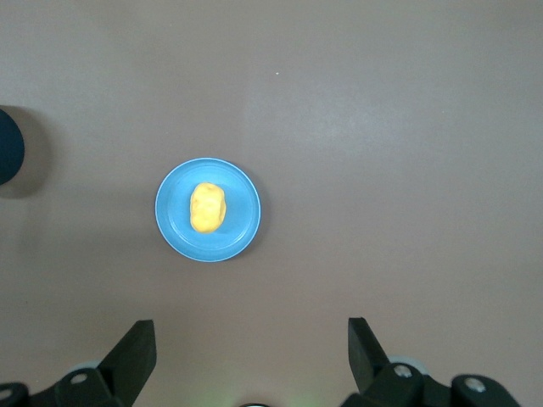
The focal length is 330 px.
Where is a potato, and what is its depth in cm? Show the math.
Pixel: (207, 208)
Edges: (208, 182), (208, 232)
Apparent span = 232 - 182 = 50 px
Real span ≈ 9.2 cm
Distance = focal length · real span / apparent span = 330 · 9.2 / 50 = 60.7 cm
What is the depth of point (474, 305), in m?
0.664
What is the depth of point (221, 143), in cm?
62.3
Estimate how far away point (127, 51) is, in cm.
60.0
